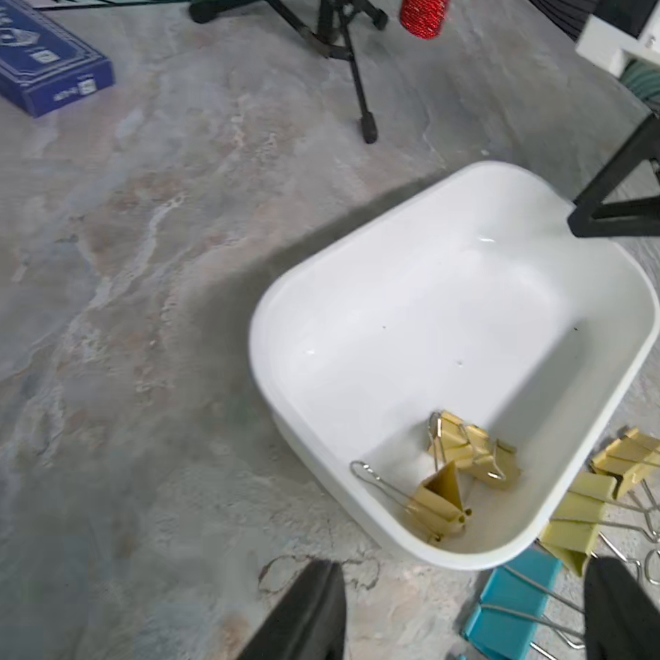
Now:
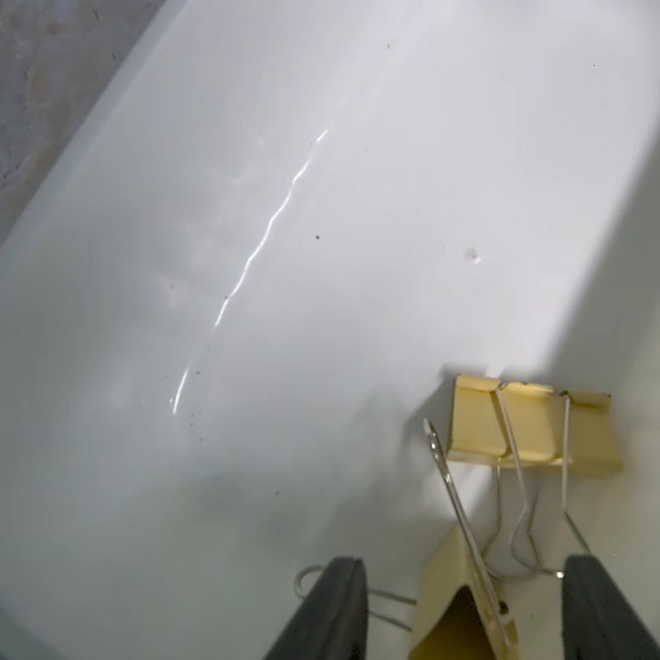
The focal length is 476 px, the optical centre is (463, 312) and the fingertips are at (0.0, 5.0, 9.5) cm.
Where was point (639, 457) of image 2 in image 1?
[523, 480]
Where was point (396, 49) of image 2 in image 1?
[441, 265]
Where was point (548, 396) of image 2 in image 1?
[486, 438]
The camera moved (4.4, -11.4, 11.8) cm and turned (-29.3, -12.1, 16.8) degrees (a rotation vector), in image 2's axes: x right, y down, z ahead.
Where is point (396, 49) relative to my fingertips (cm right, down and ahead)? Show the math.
In image 1: (441, 265)
Lens distortion: small
Without the rotation = (441, 265) rotated by (29.3, 12.1, -16.8) degrees = (492, -25)
Parallax in x = 492 - 396 = 96 px
Pixels from centre = 492 - 463 = 29 px
Depth = (focal length * move right - pixels from centre * move ahead) / parallax = (476 * 4.4 - 29 * 11.8) / 96 = (2094.4 - 342.2) / 96 = 1752.2 / 96 = 18.3 cm
Right of the camera ≈ -2.6 cm
Down from the camera ≈ -9.6 cm
Offset = (right, down, depth) - fingertips = (-2.6, -9.6, 18.3) - (0.0, 5.0, 9.5) = (-2.6, -14.6, 8.8) cm
Between the fingers? no
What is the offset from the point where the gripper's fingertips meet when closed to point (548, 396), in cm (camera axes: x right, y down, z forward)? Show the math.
In image 1: (486, 438)
Lens distortion: small
Without the rotation = (486, 438) rotated by (29.3, 12.1, -16.8) degrees = (591, 163)
Parallax in y = 163 - 396 = -233 px
Pixels from centre = 163 - 312 = -149 px
Depth = (focal length * move down - pixels from centre * move ahead) / parallax = (476 * (-11.4) - (-149) * 11.8) / (-233) = (-5426.4 - (-1758.2)) / (-233) = -3668.2 / (-233) = 15.7 cm
Right of the camera ≈ 2.8 cm
Down from the camera ≈ 2.6 cm
Offset = (right, down, depth) - fingertips = (2.8, 2.6, 15.7) - (0.0, 5.0, 9.5) = (2.8, -2.4, 6.2) cm
Between the fingers? no
